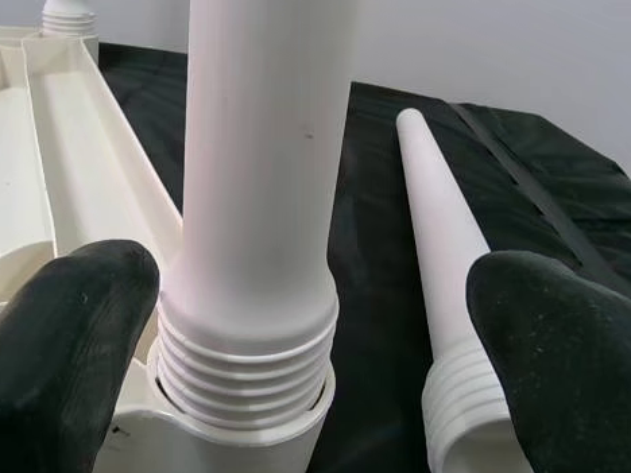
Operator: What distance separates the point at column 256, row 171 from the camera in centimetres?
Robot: 11.2
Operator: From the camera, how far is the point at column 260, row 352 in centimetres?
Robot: 13.3
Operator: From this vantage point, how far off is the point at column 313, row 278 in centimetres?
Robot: 13.4
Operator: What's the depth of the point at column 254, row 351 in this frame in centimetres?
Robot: 13.3
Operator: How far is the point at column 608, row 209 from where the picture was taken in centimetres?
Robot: 44.6
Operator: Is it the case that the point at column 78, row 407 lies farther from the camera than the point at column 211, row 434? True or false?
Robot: False.
